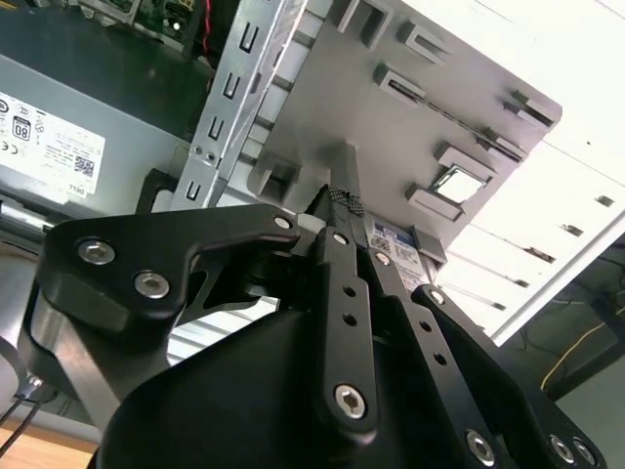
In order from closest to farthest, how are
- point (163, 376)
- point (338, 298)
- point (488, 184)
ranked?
1. point (163, 376)
2. point (338, 298)
3. point (488, 184)

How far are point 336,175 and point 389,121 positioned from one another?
70mm

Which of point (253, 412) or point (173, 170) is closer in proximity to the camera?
point (253, 412)

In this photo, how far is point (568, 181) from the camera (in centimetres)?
37.6

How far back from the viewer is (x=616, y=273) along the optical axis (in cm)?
139.6

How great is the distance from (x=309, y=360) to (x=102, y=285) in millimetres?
39

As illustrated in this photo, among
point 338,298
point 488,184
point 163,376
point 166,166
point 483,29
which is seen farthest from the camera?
point 488,184

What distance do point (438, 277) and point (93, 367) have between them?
1.387 feet

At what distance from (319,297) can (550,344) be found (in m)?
1.921

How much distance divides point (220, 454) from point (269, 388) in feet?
0.050

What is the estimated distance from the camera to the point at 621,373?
62.58 inches

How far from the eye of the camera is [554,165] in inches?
14.50

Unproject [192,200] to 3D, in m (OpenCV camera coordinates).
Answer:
(-0.063, -0.017, 0.208)

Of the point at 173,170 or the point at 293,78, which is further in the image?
the point at 293,78

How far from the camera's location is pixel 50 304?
0.229 feet

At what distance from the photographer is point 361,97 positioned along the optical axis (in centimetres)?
33.5

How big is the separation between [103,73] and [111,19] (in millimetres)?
91

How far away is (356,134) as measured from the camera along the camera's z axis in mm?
352

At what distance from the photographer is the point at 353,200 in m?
0.161

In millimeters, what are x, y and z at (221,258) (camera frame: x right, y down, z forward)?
(-22, 6, 96)

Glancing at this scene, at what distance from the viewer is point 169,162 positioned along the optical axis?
0.210 m

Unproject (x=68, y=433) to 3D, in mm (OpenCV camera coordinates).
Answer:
(-592, 491, 936)

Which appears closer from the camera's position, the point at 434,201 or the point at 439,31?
the point at 439,31
